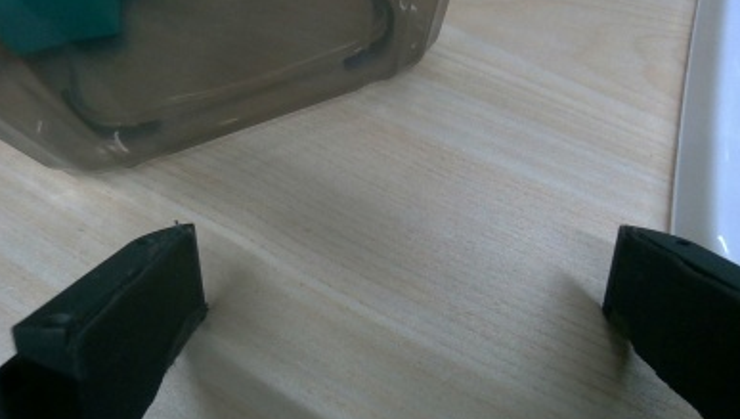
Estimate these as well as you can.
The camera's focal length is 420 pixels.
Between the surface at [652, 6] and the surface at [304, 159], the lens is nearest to the surface at [304, 159].
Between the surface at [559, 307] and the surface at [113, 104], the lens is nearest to the surface at [559, 307].
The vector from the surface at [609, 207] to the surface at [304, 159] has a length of 83 mm.
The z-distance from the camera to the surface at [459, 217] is 109 mm.
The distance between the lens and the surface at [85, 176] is 115 mm.
